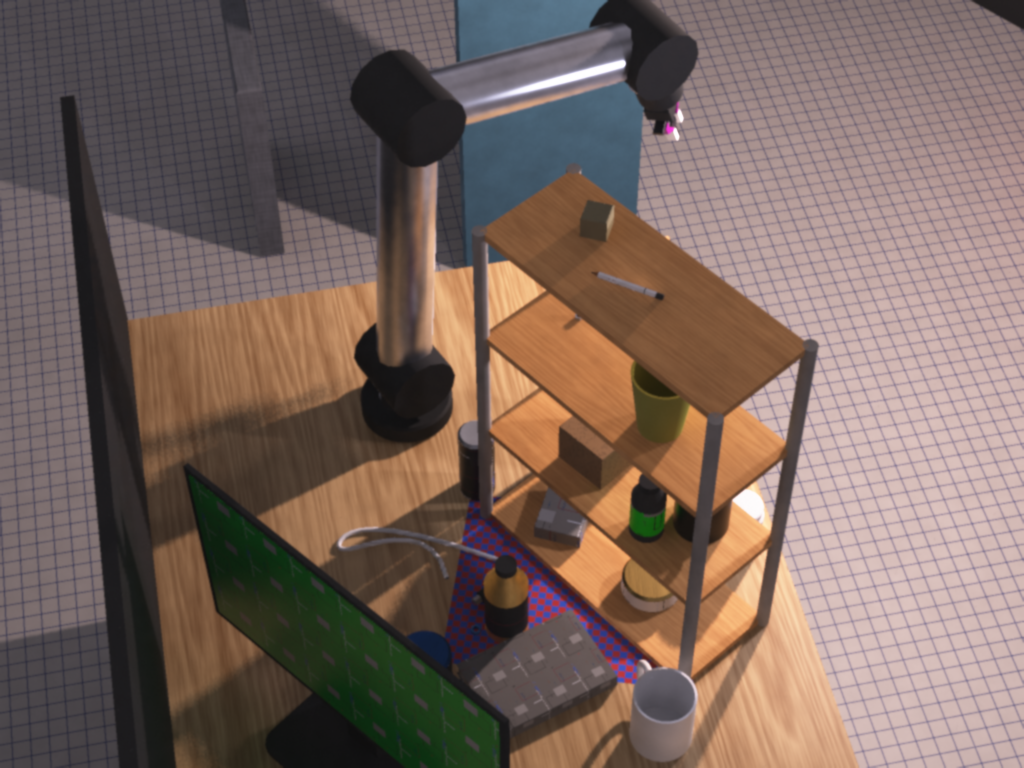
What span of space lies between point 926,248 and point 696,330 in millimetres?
2182

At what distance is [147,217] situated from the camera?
4402 millimetres

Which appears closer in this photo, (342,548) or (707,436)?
(707,436)

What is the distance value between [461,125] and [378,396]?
0.573 m

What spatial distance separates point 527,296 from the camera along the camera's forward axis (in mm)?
3116

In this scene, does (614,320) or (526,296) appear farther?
(526,296)

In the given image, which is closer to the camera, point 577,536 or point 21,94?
point 577,536

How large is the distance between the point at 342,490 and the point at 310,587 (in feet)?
1.775

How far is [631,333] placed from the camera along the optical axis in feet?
7.468

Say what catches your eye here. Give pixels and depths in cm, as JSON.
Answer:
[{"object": "bottle", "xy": [506, 600], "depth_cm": 262.0}, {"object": "monitor", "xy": [338, 657], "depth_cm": 241.9}]

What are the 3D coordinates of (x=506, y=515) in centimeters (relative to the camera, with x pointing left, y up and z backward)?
(0.8, -19.2, -282.8)

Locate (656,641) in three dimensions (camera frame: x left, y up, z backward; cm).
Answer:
(-20.1, -35.7, -269.1)

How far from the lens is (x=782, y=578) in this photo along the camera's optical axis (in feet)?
9.090

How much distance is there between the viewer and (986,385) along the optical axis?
4078 mm

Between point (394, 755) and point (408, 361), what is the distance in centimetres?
61.0

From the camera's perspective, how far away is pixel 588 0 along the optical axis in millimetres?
3757

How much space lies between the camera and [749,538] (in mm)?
2564

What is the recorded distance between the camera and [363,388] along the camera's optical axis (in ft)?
9.686
